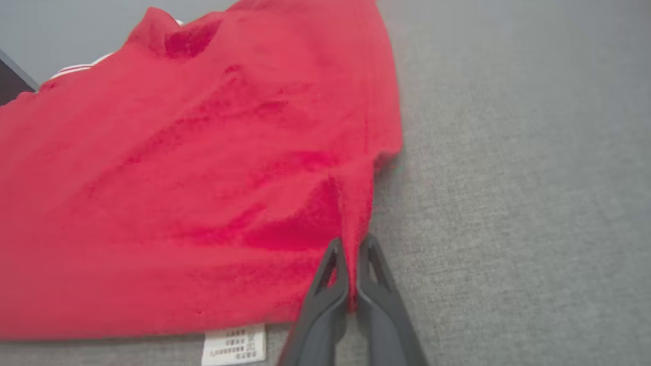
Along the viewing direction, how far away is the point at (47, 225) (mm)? Looks like 179 mm.
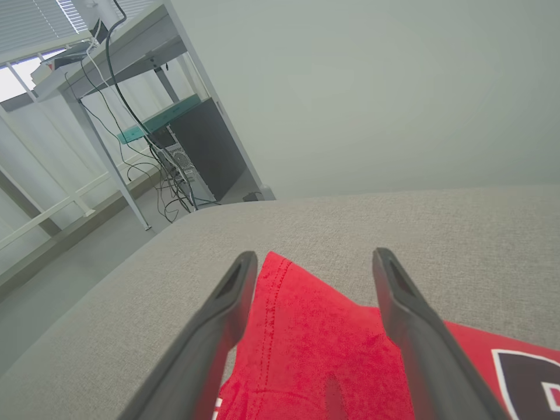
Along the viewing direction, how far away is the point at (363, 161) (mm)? Looks like 671 mm.
